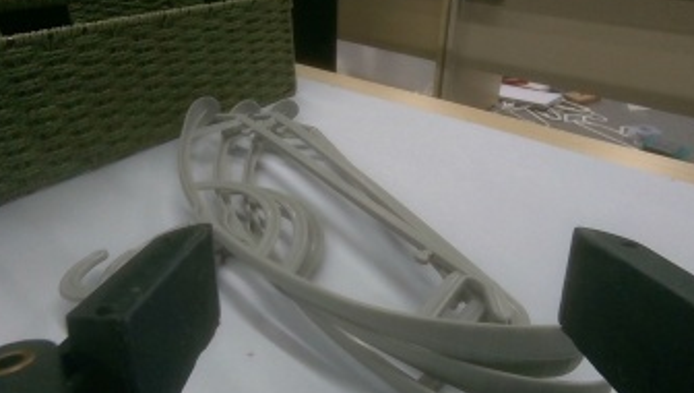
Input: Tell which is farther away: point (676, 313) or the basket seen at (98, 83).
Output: basket seen at (98, 83)
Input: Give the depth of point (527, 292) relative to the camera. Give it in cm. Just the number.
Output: 27.5
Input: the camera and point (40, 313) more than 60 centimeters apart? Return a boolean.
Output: false
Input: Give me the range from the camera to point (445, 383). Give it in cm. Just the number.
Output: 21.8
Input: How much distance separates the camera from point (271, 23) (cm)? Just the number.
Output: 51.1
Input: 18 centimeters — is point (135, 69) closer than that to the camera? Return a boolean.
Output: false
